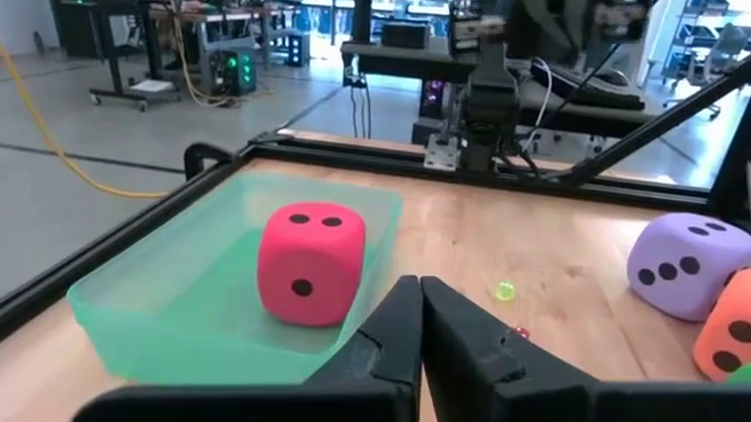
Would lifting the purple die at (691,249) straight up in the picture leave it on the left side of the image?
no

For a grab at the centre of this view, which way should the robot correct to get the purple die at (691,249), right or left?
right

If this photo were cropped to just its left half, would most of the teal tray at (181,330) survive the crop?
yes

